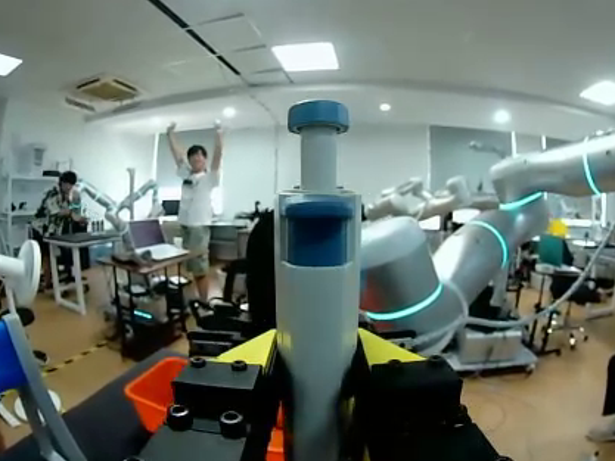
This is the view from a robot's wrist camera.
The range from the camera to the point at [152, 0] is 63.1 inches.
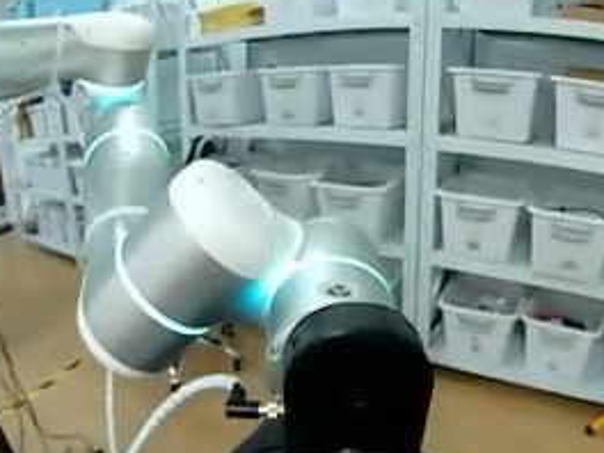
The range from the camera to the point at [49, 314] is 105.0 inches.
